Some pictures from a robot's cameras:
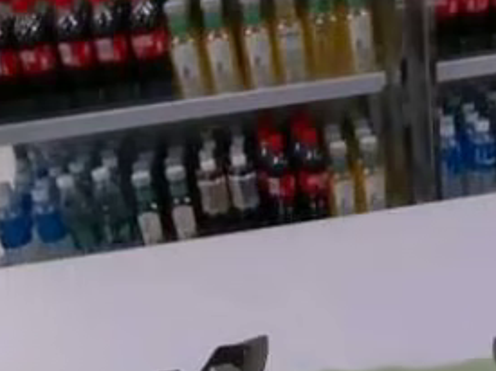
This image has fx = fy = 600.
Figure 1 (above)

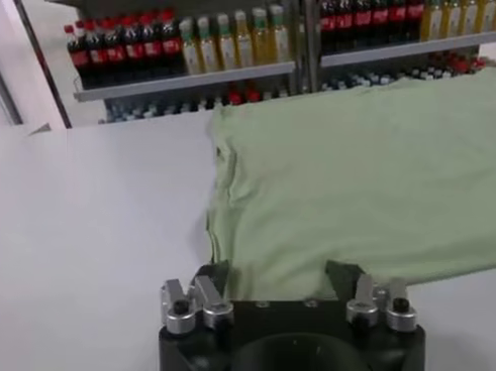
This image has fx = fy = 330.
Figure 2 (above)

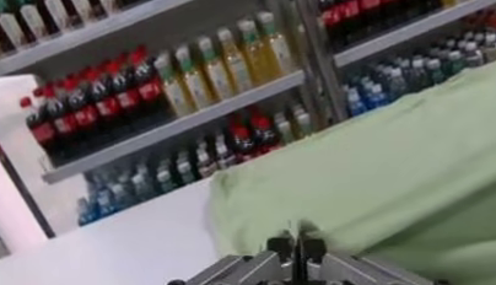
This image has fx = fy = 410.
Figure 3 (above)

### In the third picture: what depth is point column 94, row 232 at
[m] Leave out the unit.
0.50

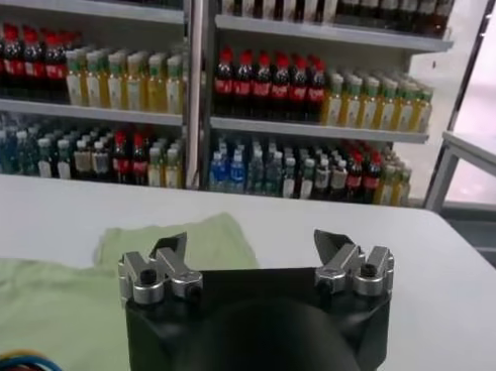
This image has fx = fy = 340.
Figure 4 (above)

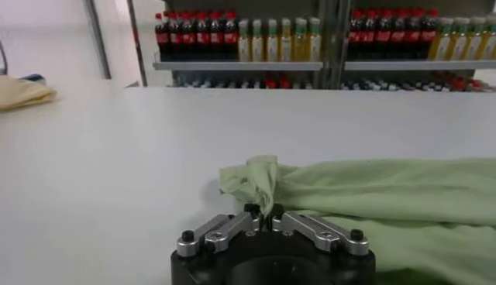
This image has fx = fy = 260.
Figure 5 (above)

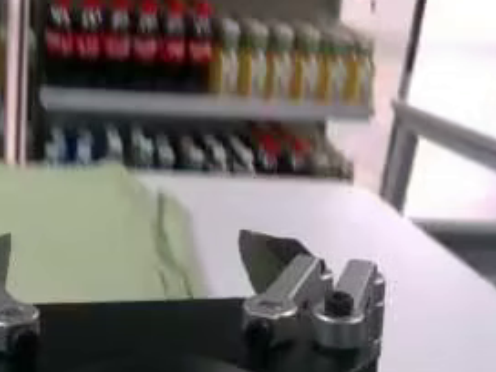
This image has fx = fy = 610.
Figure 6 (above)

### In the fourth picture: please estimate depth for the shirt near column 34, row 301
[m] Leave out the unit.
0.31

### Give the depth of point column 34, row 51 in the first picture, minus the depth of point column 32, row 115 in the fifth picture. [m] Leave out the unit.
0.80

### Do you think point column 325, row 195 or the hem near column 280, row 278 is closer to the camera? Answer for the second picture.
hem near column 280, row 278

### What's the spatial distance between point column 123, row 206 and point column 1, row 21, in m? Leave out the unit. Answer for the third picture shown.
0.66

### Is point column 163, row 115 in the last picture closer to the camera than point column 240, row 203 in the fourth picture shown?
no

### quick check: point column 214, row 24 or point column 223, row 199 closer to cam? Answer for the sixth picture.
point column 223, row 199

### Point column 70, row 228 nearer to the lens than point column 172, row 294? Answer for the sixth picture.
no

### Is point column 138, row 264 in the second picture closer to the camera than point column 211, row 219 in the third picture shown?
yes

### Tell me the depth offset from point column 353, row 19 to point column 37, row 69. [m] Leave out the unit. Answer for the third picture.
0.25

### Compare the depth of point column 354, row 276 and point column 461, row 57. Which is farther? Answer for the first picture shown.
point column 461, row 57

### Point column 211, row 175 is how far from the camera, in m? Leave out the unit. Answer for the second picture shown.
0.39

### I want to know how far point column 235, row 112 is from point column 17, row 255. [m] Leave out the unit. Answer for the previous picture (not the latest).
0.33

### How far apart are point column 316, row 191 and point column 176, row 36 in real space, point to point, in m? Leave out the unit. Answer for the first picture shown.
0.44

